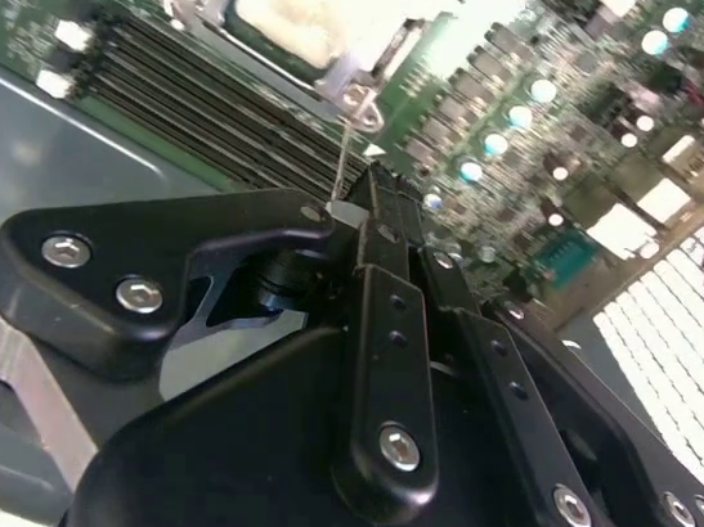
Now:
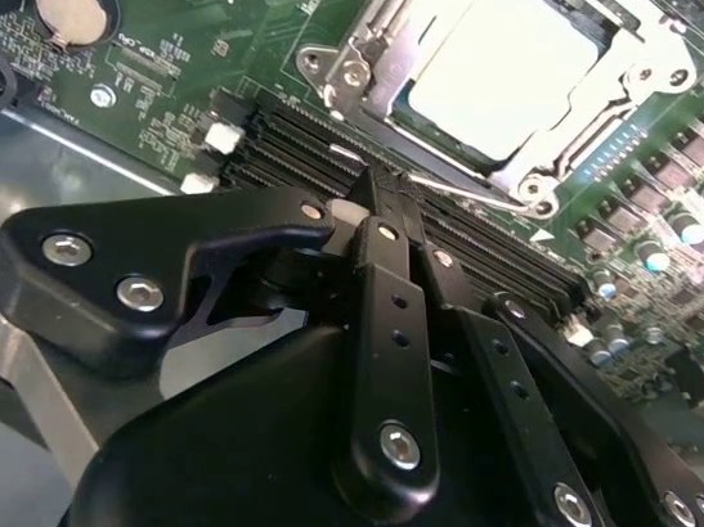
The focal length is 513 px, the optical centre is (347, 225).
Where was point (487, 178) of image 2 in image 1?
[314, 88]
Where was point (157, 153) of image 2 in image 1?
[26, 63]
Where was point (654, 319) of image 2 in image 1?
[486, 238]
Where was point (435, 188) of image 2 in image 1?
[275, 101]
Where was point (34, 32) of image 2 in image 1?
out of view
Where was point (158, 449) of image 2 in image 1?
on the gripper
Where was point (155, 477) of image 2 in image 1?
on the gripper
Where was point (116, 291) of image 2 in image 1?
on the gripper
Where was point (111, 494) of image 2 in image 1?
on the gripper
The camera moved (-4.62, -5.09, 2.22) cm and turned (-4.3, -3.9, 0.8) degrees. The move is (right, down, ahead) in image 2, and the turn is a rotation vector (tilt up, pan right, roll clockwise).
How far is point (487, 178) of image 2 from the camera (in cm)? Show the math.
Same point in image 1: (314, 88)
Lens distortion: small
Corrected for the turn = (314, 88) rotated by (4.3, 3.9, -0.8) degrees = (346, 46)
Disparity in x = 346 - 487 = -141 px
Pixels from centre = 346 - 347 = -1 px
Depth = (focal length × move right - pixels from centre × move ahead) / disparity = (513 × (-4.62) - (-1) × 2.22) / (-141) = (-2370.06 - (-2.22)) / (-141) = -2367.84 / (-141) = 16.8 cm
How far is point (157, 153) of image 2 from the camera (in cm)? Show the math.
Same point in image 1: (26, 63)
Lens distortion: small
Corrected for the turn = (26, 63) rotated by (4.3, 3.9, -0.8) degrees = (63, 31)
Disparity in y = 31 - 153 = -122 px
Pixels from centre = 31 - 225 = -194 px
Depth = (focal length × move down - pixels from centre × move ahead) / disparity = (513 × (-5.09) - (-194) × 2.22) / (-122) = (-2611.17 - (-430.68)) / (-122) = -2180.49 / (-122) = 17.9 cm
